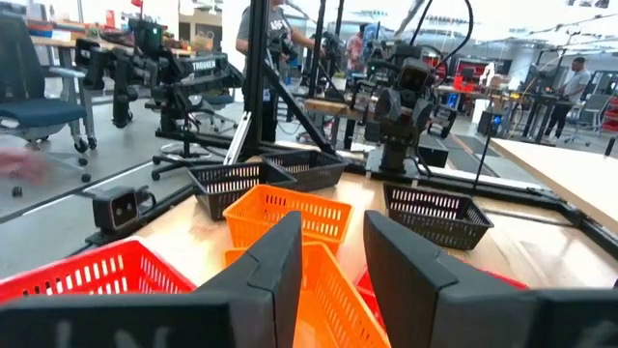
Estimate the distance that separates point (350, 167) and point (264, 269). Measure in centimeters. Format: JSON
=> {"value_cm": 71.5}
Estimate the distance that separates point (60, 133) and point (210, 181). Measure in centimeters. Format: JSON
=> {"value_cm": 428.4}
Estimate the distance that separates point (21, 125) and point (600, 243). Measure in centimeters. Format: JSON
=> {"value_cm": 327.5}
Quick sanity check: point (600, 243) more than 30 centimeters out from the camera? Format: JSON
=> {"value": true}
